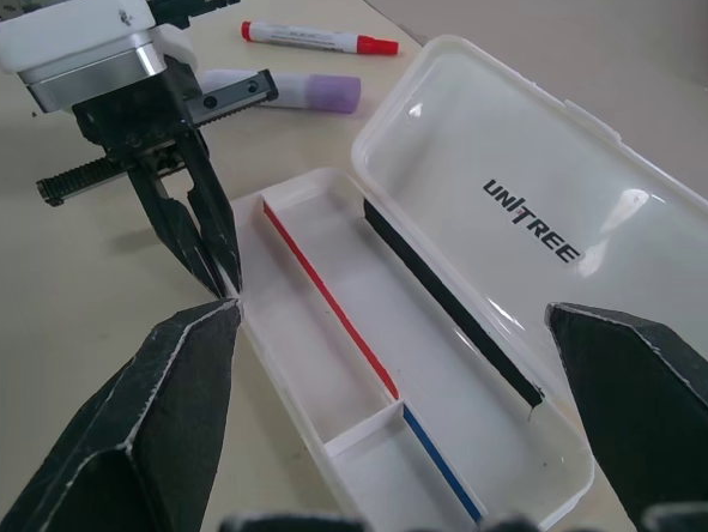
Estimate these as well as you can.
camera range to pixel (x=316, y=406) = 7.6 inches.
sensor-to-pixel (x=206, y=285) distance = 8.6 inches.
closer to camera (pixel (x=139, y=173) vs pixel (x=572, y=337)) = Pixel (x=572, y=337).
